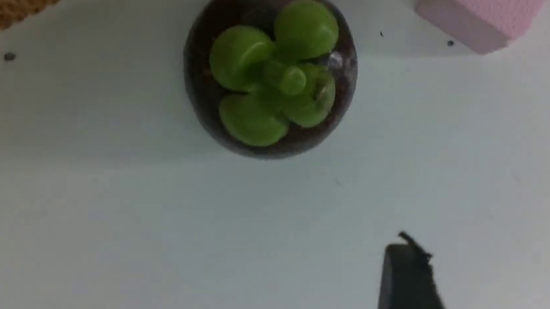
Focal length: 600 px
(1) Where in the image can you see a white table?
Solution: 119,261
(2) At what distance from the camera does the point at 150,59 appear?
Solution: 24.0 centimetres
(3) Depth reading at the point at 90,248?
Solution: 23.3 centimetres
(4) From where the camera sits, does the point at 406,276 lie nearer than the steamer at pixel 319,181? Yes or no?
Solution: I can't spot any steamer.
